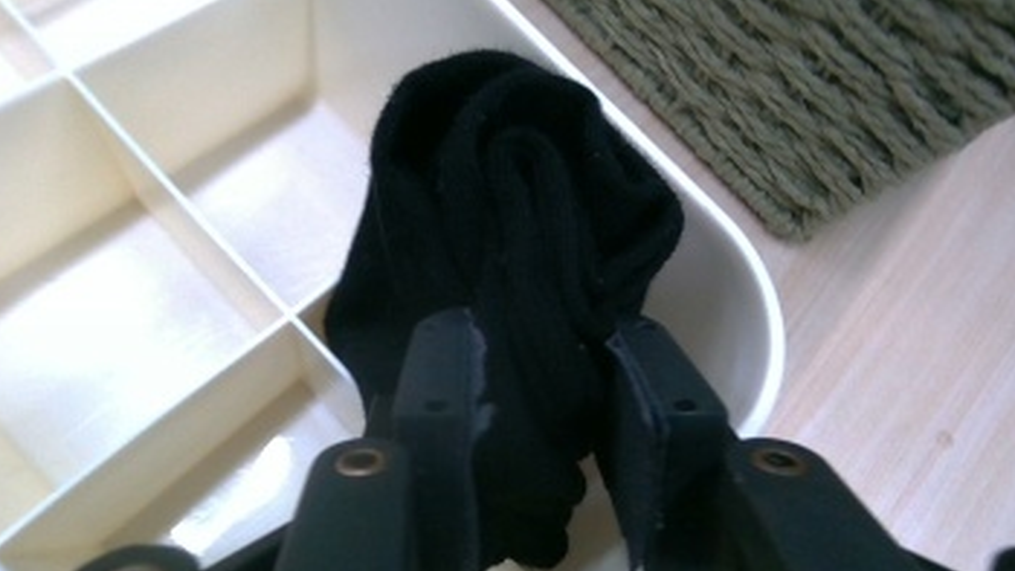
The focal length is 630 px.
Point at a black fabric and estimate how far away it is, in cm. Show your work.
Location: (520, 227)
Opposite edges: (349, 256), (602, 347)
Size in the image = sqrt((602 - 349)**2 + (347 - 256)**2) = 269 px
Actual size ~ 3.9 cm
Depth = focal length * actual size / size in the image = 630 * 3.9 / 269 = 9.1 cm
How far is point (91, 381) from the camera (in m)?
0.145
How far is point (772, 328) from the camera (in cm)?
10.2
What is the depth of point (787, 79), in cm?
17.2
